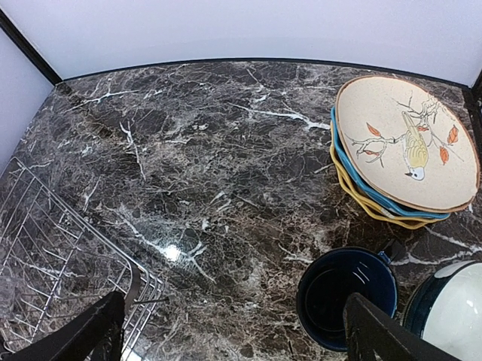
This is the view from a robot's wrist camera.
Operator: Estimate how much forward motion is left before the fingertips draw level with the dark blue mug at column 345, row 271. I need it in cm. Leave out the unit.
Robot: 9.5
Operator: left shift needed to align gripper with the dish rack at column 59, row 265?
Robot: yes
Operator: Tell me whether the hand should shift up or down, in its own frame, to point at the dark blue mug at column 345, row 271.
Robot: down
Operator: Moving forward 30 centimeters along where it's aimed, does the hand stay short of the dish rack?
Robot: no
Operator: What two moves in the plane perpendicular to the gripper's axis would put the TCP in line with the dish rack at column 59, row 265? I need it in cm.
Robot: 30.7 left, 20.3 down
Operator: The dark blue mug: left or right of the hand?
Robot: right
